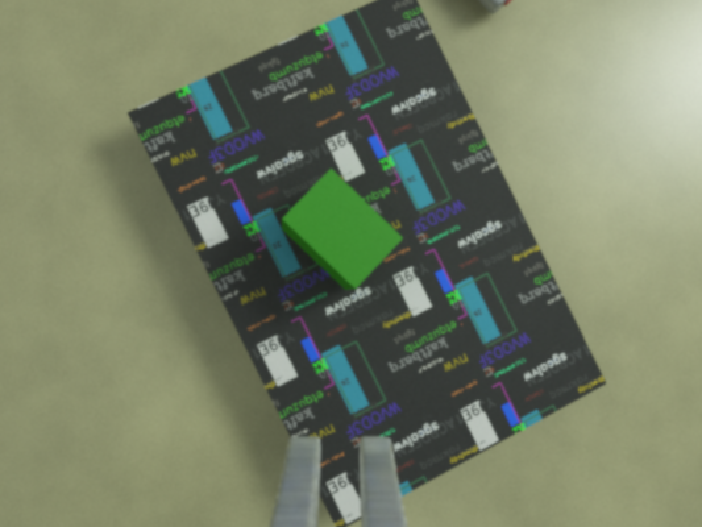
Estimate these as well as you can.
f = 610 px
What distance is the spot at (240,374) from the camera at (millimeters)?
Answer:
245 millimeters
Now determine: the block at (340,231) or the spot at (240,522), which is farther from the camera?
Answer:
the spot at (240,522)
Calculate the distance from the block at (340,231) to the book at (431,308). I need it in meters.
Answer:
0.056 meters
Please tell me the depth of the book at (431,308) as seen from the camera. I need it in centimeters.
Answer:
23.7 centimeters
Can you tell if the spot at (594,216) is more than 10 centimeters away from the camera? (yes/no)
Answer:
yes
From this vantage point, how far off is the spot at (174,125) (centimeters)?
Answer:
22.9 centimeters
